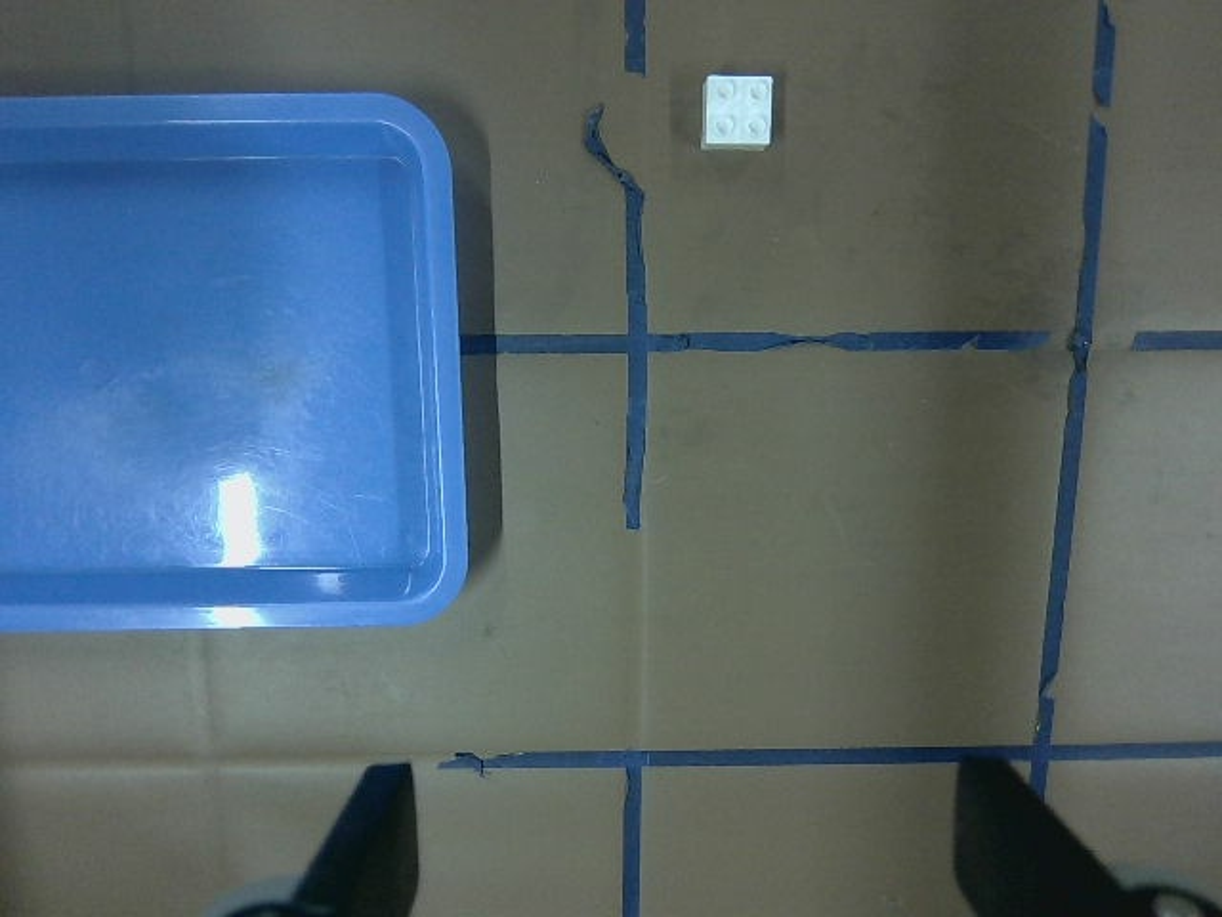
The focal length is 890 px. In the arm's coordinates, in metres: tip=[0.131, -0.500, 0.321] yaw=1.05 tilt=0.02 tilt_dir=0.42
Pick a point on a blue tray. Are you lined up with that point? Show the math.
Blue tray: at (231, 392)
Where the gripper would land: (628, 491)
Offset right in the image ≈ -0.209 m
Offset up in the image ≈ 0.059 m
Image right, in the arm's axes = (cos(yaw), sin(yaw)) = (cos(1.05), sin(1.05)) = (0.498, 0.867)
Image up, in the arm's axes = (-sin(yaw), cos(yaw)) = (-0.867, 0.498)
Move = offset right × image right + offset up × image up = -0.209 × (0.498, 0.867) + 0.059 × (-0.867, 0.498) = (-0.155, -0.152) m
New position = tip + move = (0.131, -0.500) + (-0.155, -0.152) = (-0.024, -0.652) m
Length of the move = √((-0.155)² + (-0.152)²) = 0.217 m
Lined up (within 0.02 m)? 0.217 ≥ 0.02, so no
